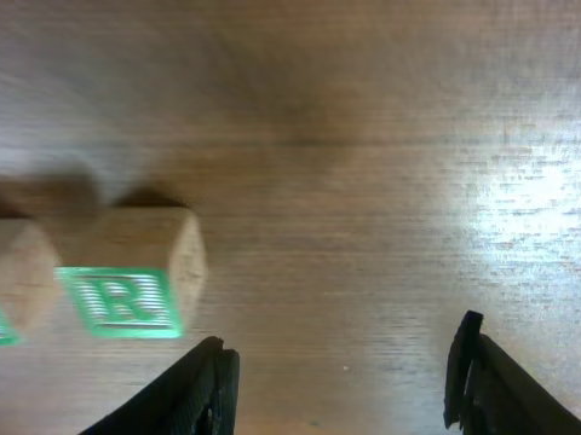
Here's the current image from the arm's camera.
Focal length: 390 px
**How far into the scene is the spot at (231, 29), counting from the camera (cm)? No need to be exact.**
~10 cm.

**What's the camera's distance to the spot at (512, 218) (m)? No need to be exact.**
~0.13 m.

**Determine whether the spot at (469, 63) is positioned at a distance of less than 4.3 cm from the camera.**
No.

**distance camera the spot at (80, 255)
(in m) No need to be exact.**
~0.11 m.

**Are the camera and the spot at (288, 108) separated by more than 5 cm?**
Yes.

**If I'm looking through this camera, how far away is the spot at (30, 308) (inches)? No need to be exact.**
~5 in.

